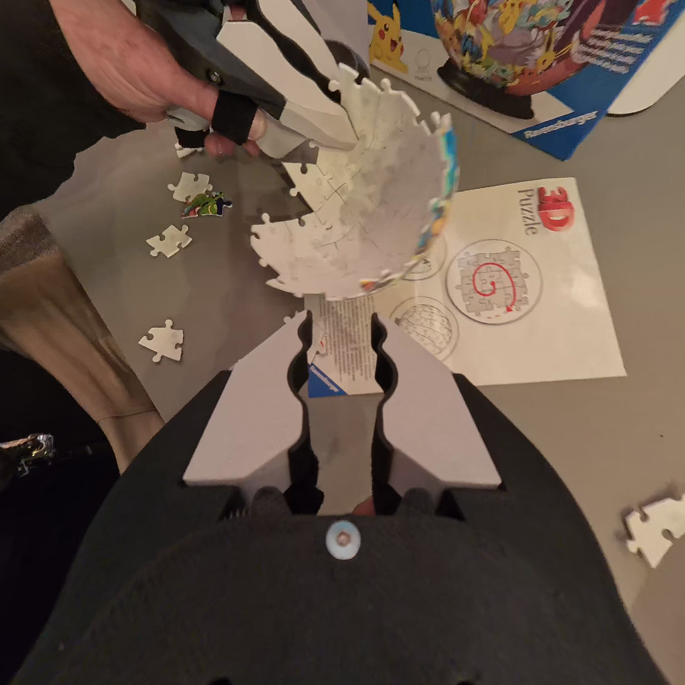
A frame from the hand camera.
Ranking the spot at pixel 182,463 and the spot at pixel 143,63 by depth, the farther comes out as the spot at pixel 143,63.
Along the camera's viewing axis, the spot at pixel 445,314 is 8.3 in out.
The z-distance from the camera to the spot at pixel 55,59 is 6.4 in.
